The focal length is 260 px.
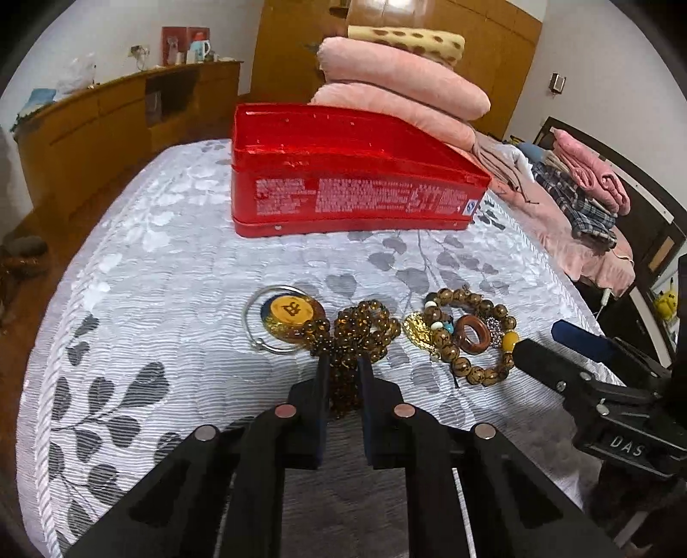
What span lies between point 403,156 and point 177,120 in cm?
186.1

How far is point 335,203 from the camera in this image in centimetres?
19.1

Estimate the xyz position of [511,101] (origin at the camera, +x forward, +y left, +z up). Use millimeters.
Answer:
(2158, -2122, 2417)

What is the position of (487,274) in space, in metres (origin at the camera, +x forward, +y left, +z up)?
(0.221, -0.134, 0.017)

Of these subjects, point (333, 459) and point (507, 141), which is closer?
point (333, 459)

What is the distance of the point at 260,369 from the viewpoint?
0.125m

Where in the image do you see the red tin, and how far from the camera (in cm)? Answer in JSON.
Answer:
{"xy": [344, 188], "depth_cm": 18.3}

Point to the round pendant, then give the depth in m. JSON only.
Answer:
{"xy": [292, 316], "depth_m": 0.133}

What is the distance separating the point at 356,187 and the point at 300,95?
3.792 m

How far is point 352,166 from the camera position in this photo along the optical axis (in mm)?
170

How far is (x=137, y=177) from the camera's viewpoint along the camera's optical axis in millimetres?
227

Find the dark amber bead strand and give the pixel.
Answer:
[359, 332]

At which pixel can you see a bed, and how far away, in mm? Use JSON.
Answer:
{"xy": [172, 267], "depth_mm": 154}

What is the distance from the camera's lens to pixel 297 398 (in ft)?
0.279

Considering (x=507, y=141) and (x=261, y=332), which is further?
(x=507, y=141)

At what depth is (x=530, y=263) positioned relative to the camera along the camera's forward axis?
0.857 feet

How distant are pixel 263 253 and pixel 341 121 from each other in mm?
282

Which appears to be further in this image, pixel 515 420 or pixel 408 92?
pixel 408 92

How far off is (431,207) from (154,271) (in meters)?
0.234

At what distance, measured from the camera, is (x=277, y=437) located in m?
0.063

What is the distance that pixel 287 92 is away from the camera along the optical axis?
9.292 feet
